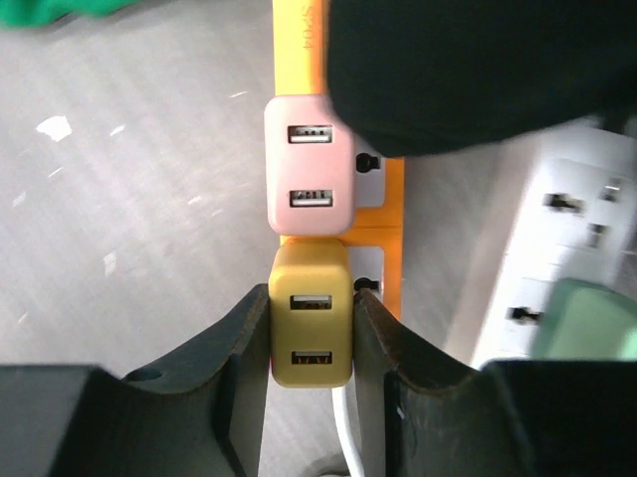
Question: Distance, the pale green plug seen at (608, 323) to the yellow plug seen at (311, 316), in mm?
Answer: ~105 millimeters

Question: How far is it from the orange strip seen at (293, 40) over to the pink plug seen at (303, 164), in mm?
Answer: ~39 millimeters

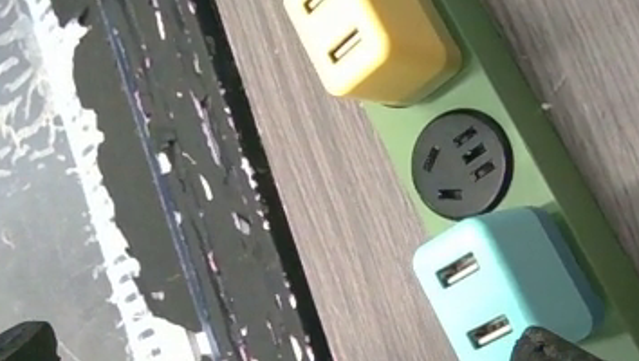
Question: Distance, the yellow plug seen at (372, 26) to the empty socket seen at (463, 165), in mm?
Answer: ~59 millimeters

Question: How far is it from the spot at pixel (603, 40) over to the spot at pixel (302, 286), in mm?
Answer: ~165 millimeters

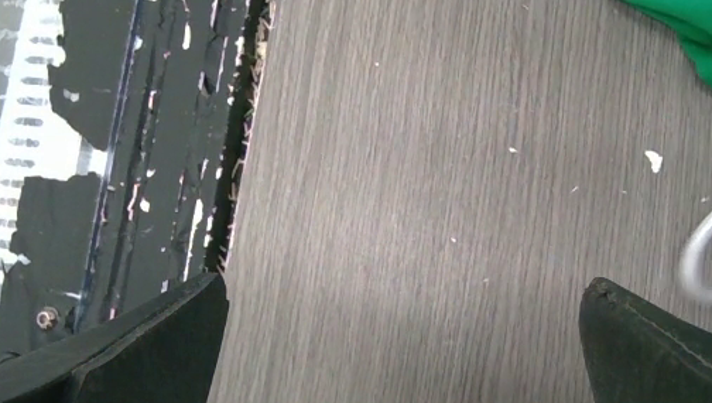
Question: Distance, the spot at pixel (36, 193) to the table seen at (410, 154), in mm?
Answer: ~191 millimeters

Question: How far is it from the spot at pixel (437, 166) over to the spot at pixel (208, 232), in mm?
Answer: ~115 millimeters

